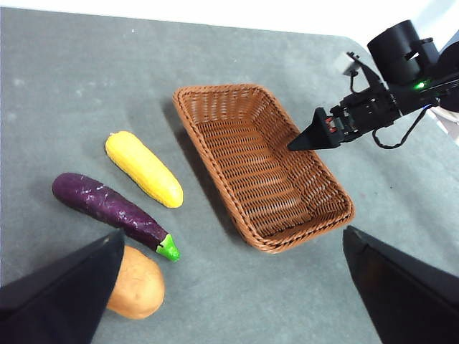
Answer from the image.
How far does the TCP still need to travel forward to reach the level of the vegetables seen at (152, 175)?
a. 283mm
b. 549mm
a. 283mm

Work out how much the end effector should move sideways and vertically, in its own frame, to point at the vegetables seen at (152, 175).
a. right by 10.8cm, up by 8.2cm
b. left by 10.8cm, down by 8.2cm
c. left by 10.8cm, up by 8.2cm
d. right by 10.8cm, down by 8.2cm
b. left by 10.8cm, down by 8.2cm

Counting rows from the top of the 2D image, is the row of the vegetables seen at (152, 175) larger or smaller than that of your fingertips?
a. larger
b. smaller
b. smaller

